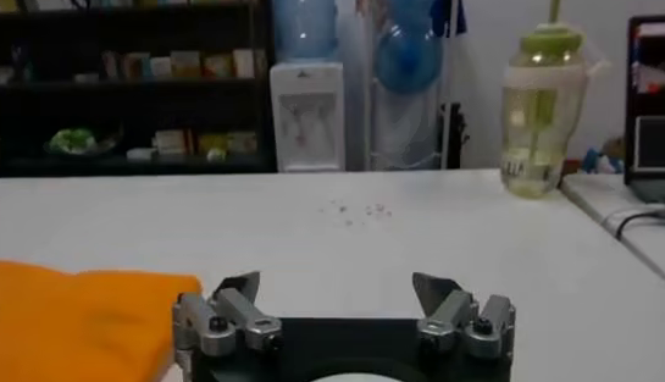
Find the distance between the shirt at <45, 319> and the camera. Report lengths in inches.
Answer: 15.4 in.
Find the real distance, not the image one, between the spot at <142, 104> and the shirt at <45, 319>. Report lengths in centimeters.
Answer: 186.0 cm.
